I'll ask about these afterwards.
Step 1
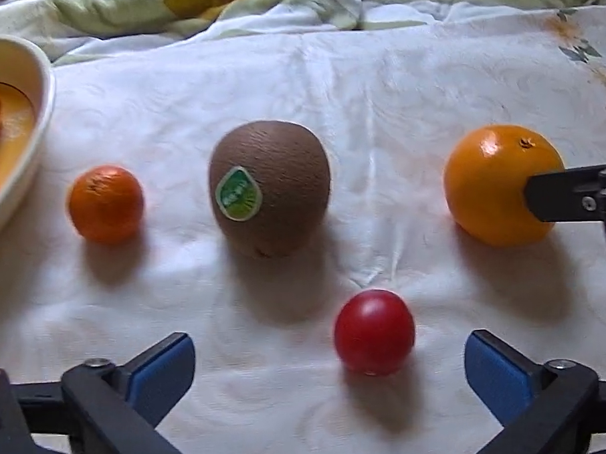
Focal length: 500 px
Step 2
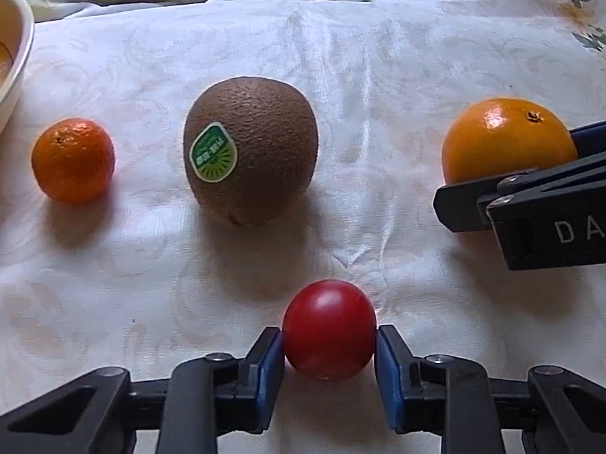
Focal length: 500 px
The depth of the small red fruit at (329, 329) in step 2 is fourteen centimetres.
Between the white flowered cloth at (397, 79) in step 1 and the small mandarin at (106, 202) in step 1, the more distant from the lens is the white flowered cloth.
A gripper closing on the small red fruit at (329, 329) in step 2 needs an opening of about three centimetres.
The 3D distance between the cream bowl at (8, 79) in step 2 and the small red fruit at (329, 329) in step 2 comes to seventeen centimetres.
